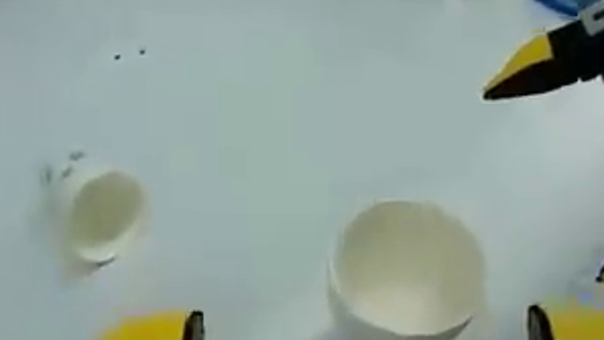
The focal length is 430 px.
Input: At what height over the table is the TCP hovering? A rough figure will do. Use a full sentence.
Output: To bring its tips level with the table, the hand must descend 16 cm.
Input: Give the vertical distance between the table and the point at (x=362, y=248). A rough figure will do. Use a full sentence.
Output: Relative to the table, the height of the point at (x=362, y=248) is 10 cm.
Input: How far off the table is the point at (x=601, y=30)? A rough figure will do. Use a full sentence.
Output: Relative to the table, the height of the point at (x=601, y=30) is 20 cm.
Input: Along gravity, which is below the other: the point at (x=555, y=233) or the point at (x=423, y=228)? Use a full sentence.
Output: Of the point at (x=555, y=233) and the point at (x=423, y=228), the point at (x=555, y=233) is lower.
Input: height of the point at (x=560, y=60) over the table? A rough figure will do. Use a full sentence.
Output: Measured up from the table, the point at (x=560, y=60) is at 17 cm.
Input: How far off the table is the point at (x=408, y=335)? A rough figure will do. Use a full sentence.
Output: Relative to the table, the height of the point at (x=408, y=335) is 11 cm.
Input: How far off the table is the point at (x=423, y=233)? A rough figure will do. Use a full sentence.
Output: The point at (x=423, y=233) is 10 cm above the table.
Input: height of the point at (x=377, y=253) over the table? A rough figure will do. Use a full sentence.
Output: Measured up from the table, the point at (x=377, y=253) is at 9 cm.
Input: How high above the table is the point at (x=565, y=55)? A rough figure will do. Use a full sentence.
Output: Relative to the table, the height of the point at (x=565, y=55) is 18 cm.
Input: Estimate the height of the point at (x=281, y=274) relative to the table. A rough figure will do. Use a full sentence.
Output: Relative to the table, the height of the point at (x=281, y=274) is 0 cm.
